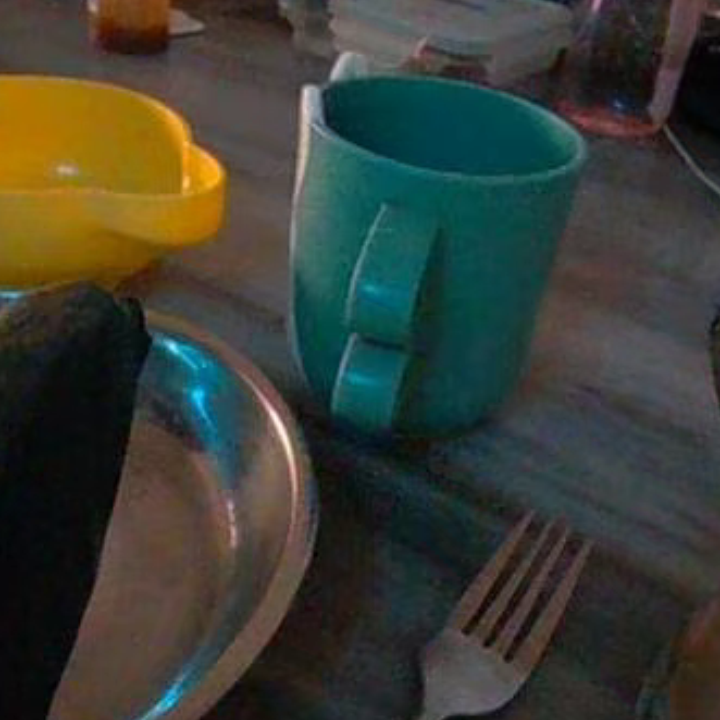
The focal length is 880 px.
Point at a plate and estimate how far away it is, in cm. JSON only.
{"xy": [209, 538], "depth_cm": 20.5}
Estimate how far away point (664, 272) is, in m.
0.375
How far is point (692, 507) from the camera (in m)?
0.247
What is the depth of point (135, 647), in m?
0.180
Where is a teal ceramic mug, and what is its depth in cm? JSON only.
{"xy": [431, 183], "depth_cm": 20.6}
